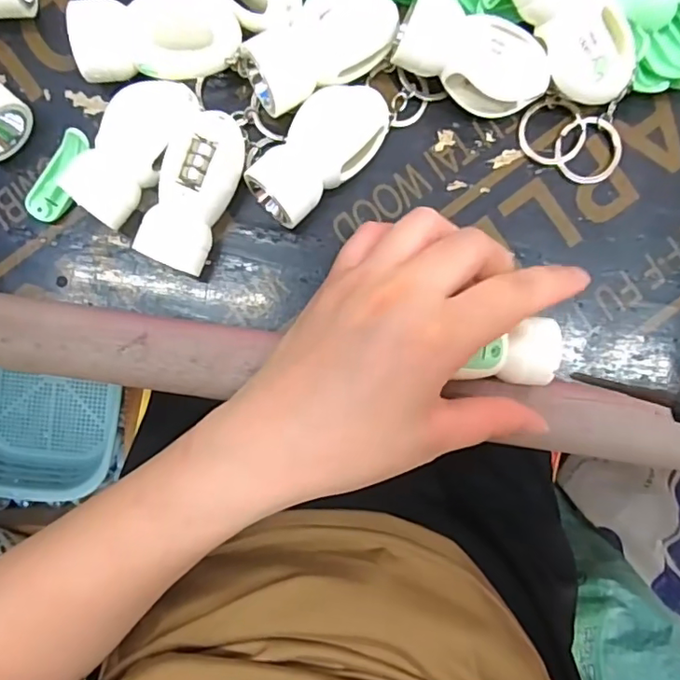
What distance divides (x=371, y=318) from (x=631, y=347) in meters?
0.141

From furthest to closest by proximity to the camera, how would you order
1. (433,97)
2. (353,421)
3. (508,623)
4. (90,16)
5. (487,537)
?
(487,537)
(508,623)
(433,97)
(90,16)
(353,421)

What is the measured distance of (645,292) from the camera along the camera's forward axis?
267 millimetres

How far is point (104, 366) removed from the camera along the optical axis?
23.6 centimetres

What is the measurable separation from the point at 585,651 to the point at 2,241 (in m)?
0.779

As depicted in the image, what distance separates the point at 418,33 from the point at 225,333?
148 mm

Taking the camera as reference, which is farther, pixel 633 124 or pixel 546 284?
pixel 633 124

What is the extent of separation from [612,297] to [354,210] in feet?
0.417

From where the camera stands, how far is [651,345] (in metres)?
0.265

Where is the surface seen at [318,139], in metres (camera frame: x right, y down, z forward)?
(-0.009, -0.084, 0.237)

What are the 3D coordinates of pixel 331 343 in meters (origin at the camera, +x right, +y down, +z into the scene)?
(-0.003, 0.002, 0.206)

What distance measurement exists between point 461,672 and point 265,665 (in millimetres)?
106

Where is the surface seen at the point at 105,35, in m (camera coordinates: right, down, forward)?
(-0.095, -0.123, 0.226)

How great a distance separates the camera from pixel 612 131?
0.861 ft

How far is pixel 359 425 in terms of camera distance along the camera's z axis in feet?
0.653

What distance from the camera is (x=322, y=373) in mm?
204

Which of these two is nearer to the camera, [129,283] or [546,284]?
[546,284]

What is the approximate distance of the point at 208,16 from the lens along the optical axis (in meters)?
0.231

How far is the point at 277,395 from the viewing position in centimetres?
21.2

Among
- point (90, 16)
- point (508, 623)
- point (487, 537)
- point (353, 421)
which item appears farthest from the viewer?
point (487, 537)

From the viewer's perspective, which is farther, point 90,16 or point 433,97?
point 433,97

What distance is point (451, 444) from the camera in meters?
0.217

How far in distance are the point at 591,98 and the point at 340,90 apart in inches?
4.26
